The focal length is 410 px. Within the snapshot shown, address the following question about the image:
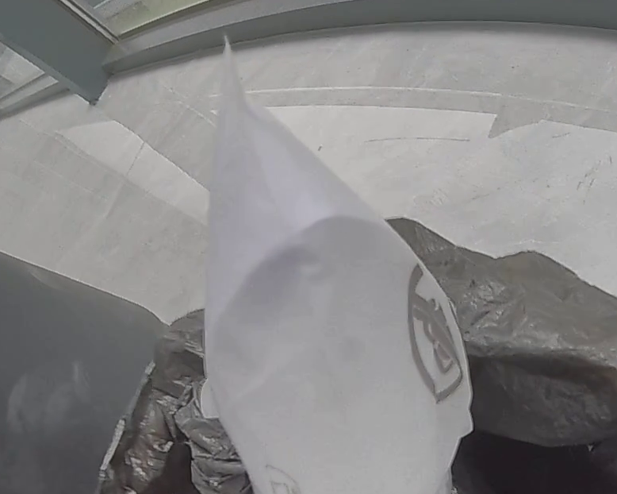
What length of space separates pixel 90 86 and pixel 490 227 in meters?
0.920

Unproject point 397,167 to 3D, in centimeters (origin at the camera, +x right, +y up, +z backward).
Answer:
(8.5, 7.8, -39.7)

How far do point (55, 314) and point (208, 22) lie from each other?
572 mm

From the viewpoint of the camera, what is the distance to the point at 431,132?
1.286 feet

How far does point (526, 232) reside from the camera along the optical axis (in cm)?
31.0

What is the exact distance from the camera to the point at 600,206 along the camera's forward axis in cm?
28.5

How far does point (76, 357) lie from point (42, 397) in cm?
4.2

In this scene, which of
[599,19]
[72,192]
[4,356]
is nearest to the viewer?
[4,356]

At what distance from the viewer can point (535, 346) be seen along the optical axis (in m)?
0.091

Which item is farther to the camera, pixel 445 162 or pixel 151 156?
pixel 151 156

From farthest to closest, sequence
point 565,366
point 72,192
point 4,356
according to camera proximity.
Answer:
point 72,192 > point 4,356 > point 565,366

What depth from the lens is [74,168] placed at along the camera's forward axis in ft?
2.721

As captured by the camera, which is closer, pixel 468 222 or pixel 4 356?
pixel 4 356

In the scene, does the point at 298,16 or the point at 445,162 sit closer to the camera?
the point at 445,162

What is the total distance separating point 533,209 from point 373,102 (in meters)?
0.212

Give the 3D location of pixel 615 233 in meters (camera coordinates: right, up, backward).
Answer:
(0.236, 0.020, -0.272)

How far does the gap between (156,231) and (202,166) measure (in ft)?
0.360

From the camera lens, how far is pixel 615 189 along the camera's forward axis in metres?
0.283

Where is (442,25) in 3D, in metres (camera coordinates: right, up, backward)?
(0.149, 0.261, -0.444)

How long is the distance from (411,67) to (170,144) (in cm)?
37.7

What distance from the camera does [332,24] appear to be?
21.07 inches

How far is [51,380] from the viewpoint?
0.267 m

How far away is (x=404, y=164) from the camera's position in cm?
39.5
